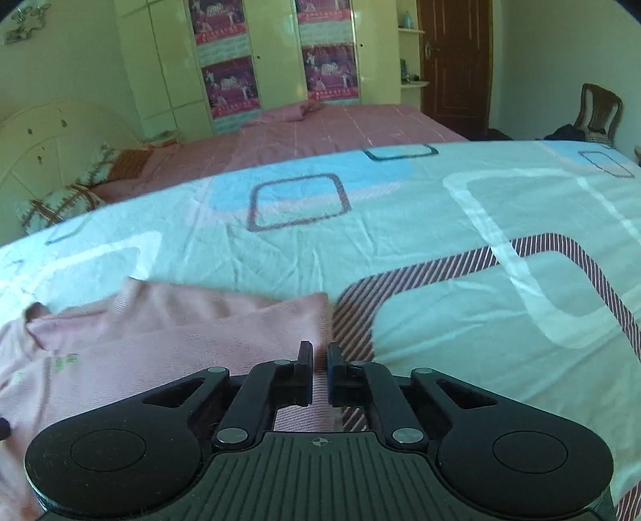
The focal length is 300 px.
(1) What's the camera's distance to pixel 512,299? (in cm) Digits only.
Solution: 18.9
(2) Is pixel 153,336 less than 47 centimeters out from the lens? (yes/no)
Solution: yes
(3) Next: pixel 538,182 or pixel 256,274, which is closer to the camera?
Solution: pixel 256,274
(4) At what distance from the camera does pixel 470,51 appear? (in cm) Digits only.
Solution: 204.6
